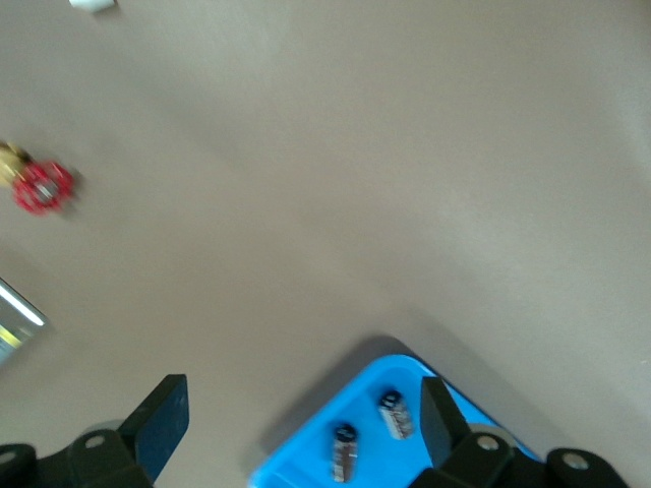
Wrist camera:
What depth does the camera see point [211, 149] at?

approximately 37.6cm

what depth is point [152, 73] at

approximately 35.5cm

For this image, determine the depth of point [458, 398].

approximately 43.2cm

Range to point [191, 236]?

approximately 40.1cm

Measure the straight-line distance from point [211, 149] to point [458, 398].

approximately 36.8cm

